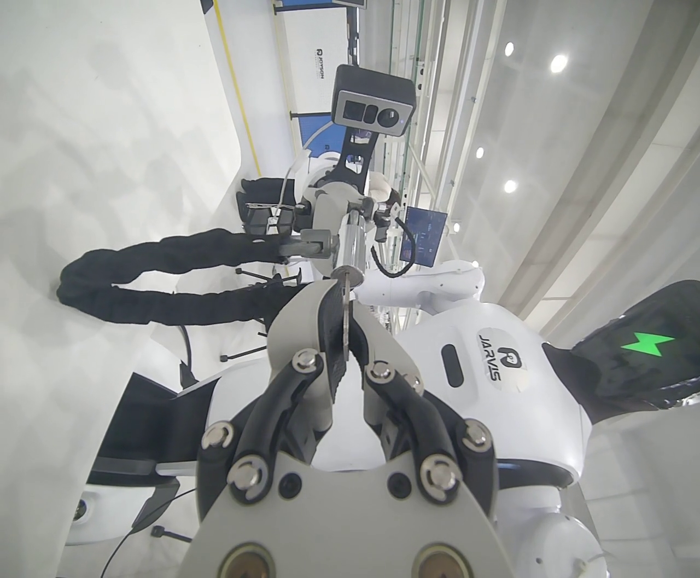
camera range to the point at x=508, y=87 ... 347 centimeters.
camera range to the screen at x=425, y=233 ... 330 centimeters.
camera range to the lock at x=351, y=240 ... 15 centimeters.
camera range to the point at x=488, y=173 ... 416 centimeters.
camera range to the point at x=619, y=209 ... 306 centimeters.
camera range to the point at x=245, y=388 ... 51 centimeters.
